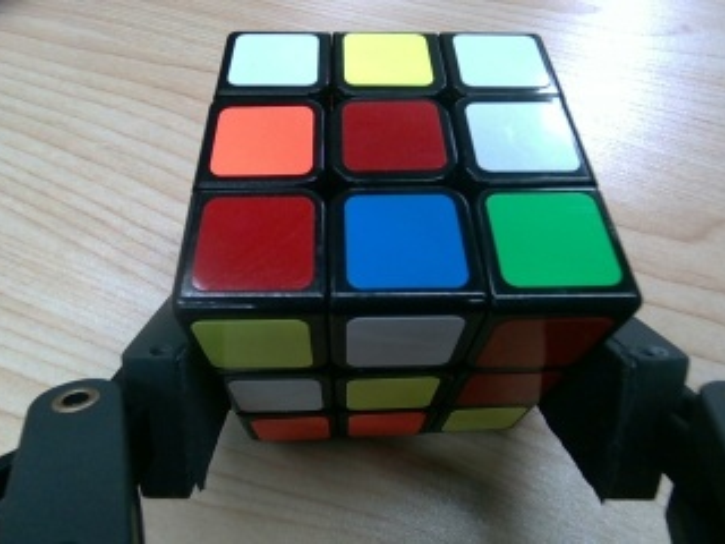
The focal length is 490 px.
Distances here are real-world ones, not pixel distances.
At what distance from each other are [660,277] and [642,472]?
0.252ft

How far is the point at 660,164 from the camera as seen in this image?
0.152 m

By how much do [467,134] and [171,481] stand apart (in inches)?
2.45

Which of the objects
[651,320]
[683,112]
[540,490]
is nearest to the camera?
[540,490]

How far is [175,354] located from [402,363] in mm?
30

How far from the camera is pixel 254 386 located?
7.1 centimetres

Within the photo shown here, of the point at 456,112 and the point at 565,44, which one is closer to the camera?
the point at 456,112

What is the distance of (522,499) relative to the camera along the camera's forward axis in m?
0.099

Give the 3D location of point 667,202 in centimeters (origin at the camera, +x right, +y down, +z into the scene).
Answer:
(8.7, -2.0, 14.4)

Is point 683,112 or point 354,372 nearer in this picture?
point 354,372

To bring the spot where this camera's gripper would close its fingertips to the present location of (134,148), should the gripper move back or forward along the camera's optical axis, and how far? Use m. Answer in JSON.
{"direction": "forward", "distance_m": 0.037}

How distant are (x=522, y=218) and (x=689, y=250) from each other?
100 millimetres

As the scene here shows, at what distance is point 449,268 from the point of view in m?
0.057

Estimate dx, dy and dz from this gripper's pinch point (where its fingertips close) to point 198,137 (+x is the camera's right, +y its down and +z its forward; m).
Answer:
(-0.055, -0.049, 0.041)

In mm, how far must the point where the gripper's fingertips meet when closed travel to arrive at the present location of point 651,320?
68

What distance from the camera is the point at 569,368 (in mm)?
71

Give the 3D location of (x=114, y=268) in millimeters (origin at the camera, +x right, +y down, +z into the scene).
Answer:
(-65, -1, 125)

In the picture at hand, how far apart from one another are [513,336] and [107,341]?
0.096 m

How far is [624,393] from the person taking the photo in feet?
0.214

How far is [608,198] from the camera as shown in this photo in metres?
0.144

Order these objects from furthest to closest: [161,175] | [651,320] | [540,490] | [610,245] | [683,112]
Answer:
[683,112]
[161,175]
[651,320]
[540,490]
[610,245]

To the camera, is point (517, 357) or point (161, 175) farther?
point (161, 175)

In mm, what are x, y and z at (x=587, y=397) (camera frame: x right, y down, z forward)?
(32, 18, 73)

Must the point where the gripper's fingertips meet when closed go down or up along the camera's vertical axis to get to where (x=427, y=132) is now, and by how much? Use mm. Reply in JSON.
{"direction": "up", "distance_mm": 26}

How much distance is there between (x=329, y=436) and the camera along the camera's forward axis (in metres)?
0.100

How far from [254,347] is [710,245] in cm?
13.1

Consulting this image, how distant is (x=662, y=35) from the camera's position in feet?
0.624
